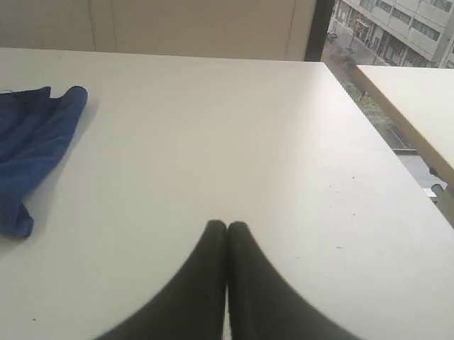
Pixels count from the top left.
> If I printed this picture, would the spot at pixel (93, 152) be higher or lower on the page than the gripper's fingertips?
The spot at pixel (93, 152) is higher in the picture.
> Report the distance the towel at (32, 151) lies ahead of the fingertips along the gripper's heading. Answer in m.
Depth-wise, along the approach, the towel at (32, 151) lies in front of the fingers by 0.268 meters.
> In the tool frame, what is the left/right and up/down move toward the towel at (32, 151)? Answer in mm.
In the tool frame, pointing the fingers straight at the towel at (32, 151) calls for a shift of 211 millimeters to the left and 59 millimeters down.
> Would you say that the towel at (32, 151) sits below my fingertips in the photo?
No.
